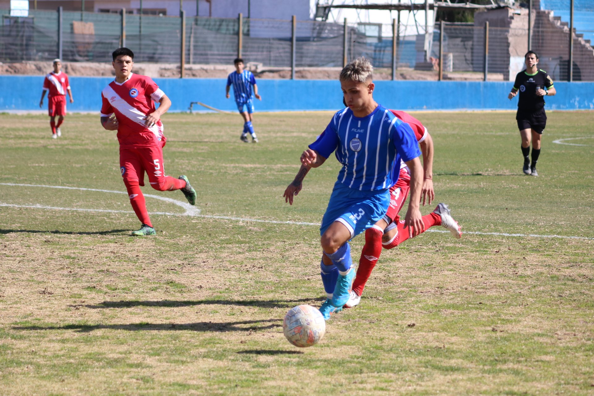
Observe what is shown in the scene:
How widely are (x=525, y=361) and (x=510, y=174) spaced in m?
18.9

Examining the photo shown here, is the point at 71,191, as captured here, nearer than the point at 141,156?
No

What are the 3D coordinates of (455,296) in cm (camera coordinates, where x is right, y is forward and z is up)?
(121, 1130, -75)

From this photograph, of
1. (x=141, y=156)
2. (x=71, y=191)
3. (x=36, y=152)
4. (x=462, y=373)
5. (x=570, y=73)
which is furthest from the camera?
(x=570, y=73)

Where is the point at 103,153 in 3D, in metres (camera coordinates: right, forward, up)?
(-4.39, 33.56, 1.02)

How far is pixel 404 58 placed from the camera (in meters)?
74.4

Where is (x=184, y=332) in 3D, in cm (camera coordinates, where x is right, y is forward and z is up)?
(-73, 962, -88)

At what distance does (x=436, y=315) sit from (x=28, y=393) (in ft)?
11.9

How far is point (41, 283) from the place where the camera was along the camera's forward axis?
39.7ft

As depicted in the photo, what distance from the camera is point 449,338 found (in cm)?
921

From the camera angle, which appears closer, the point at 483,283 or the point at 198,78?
the point at 483,283

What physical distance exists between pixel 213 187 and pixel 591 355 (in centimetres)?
1559

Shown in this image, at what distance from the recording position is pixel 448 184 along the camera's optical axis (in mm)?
24125

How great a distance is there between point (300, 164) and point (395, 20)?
1657 inches

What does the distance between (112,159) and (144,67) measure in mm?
35453

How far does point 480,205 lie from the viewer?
795 inches

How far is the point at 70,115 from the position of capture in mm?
56312

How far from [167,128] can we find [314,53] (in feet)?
83.3

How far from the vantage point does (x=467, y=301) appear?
10992 millimetres

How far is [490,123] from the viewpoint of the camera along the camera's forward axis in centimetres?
5497

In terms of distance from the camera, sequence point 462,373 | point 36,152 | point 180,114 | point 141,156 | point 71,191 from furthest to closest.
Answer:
point 180,114, point 36,152, point 71,191, point 141,156, point 462,373

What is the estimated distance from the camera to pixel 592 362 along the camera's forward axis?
826 cm

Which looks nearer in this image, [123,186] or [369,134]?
[369,134]
